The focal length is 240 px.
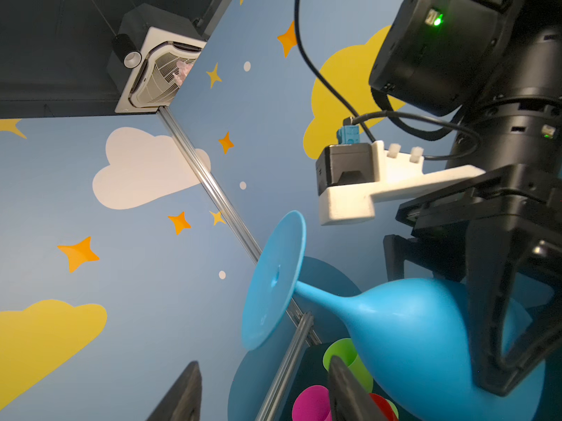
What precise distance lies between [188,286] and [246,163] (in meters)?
0.381

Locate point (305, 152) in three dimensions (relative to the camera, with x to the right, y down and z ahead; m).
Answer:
(0.063, -0.143, 0.670)

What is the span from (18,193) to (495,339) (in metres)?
0.682

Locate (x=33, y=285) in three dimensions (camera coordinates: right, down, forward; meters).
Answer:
(-0.437, 0.123, 0.376)

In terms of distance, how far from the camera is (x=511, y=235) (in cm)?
11.9

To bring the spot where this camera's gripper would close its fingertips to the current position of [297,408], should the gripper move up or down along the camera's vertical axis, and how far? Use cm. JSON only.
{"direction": "down", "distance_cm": 28.8}

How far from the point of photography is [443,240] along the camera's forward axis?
0.166 meters

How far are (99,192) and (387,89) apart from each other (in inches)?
24.24

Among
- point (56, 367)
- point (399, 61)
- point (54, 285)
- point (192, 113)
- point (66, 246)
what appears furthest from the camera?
point (192, 113)

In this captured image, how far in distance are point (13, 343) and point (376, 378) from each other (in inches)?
20.79

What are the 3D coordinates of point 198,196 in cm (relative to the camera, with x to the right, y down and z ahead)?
(-27.3, -3.9, 76.1)

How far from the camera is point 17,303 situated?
1.151 feet

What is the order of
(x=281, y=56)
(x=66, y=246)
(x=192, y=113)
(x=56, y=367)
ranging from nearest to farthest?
(x=56, y=367)
(x=66, y=246)
(x=281, y=56)
(x=192, y=113)

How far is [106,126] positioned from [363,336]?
0.761 meters

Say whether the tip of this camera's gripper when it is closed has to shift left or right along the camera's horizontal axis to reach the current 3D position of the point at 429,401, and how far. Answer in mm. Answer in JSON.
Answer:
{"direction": "right", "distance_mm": 91}

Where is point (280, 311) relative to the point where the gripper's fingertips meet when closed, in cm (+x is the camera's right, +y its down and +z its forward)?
(0.7, -1.2, 2.7)

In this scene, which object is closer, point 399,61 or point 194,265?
point 399,61

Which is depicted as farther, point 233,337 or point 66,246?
point 233,337

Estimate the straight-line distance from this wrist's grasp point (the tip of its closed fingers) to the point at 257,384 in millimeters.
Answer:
680

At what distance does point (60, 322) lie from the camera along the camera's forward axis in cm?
37.9

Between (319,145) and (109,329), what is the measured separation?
2.040ft

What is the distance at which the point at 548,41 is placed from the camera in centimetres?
13.9

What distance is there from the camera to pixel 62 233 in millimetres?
443

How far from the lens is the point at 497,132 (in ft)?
0.491

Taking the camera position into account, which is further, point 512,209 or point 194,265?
point 194,265

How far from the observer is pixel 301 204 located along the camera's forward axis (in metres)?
0.723

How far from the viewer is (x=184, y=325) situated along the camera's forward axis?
547 mm
